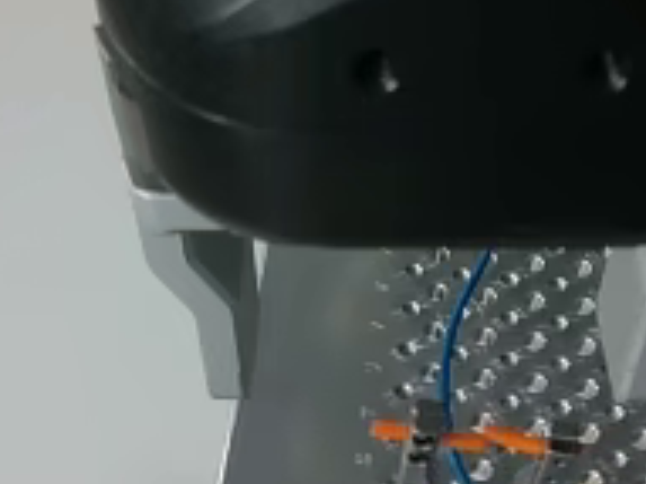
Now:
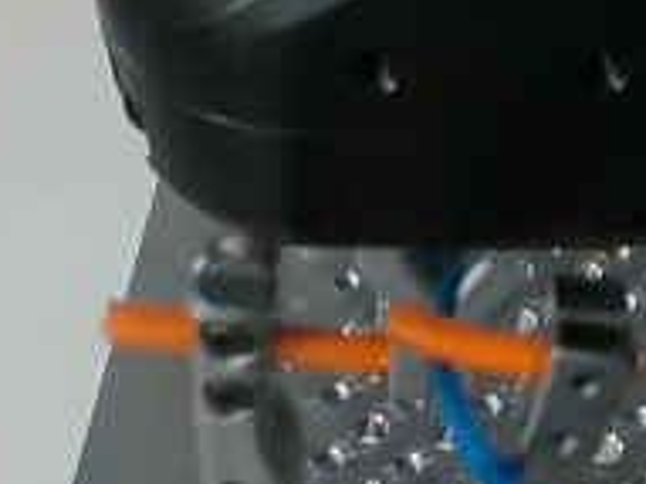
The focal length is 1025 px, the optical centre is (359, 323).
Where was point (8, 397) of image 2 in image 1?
[177, 386]
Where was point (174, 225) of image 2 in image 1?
[285, 259]
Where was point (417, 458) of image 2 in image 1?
hidden
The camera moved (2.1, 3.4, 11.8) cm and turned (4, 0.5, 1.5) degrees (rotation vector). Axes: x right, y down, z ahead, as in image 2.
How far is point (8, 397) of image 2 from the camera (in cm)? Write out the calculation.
In image 1: (177, 386)
Lens distortion: small
Without the rotation = (177, 386) rotated by (-4, -0.5, -1.5) degrees = (169, 463)
Parallax in x = 169 − 8 = 161 px
Pixels from centre = 169 − 359 = -190 px
Depth = (focal length × move right − pixels from centre × move ahead) ÷ parallax = (1025 × 2.1 − (-190) × 11.8) ÷ 161 = (2152.5 − (-2242)) ÷ 161 = 4394.5 ÷ 161 = 27.3 cm
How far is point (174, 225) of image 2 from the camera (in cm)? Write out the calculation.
In image 1: (285, 259)
Lens distortion: small
Without the rotation = (285, 259) rotated by (-4, -0.5, -1.5) degrees = (275, 333)
Parallax in y = 333 − 225 = 108 px
Pixels from centre = 333 − 323 = 10 px
Depth = (focal length × move down − pixels from centre × move ahead) ÷ parallax = (1025 × 3.4 − 10 × 11.8) ÷ 108 = (3485 − 118) ÷ 108 = 3367 ÷ 108 = 31.2 cm
